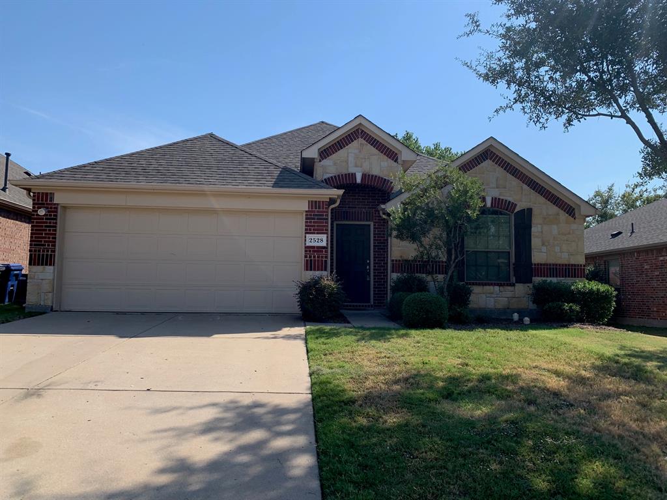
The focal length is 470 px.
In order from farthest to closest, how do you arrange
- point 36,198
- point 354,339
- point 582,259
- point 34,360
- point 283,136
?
point 283,136, point 582,259, point 36,198, point 354,339, point 34,360

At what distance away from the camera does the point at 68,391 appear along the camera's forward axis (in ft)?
15.7

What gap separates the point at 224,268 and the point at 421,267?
15.9 ft

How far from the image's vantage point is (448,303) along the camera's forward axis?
35.4ft

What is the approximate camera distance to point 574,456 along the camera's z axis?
3.34 metres

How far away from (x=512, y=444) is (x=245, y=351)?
13.7 ft

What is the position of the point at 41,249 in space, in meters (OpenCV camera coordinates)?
(-6.26, -0.02, 10.10)

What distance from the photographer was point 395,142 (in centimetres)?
1246

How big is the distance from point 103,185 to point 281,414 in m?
7.93

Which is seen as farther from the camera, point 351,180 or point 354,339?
point 351,180

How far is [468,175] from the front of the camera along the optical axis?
40.4 feet

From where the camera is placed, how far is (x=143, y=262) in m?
10.4

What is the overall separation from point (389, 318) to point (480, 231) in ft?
11.8

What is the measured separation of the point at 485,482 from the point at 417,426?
0.89 metres

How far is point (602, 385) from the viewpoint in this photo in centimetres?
520

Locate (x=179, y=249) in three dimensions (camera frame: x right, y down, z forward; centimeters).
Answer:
(-342, -2, 1046)

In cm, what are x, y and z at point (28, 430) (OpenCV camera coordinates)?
(-247, 146, 382)

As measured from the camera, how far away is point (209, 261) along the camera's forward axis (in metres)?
10.5

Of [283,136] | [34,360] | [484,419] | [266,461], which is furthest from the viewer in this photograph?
[283,136]

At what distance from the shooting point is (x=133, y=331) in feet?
26.6

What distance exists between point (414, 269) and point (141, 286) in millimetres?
6479

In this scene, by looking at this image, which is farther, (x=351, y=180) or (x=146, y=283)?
(x=351, y=180)

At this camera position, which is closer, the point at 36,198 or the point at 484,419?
the point at 484,419
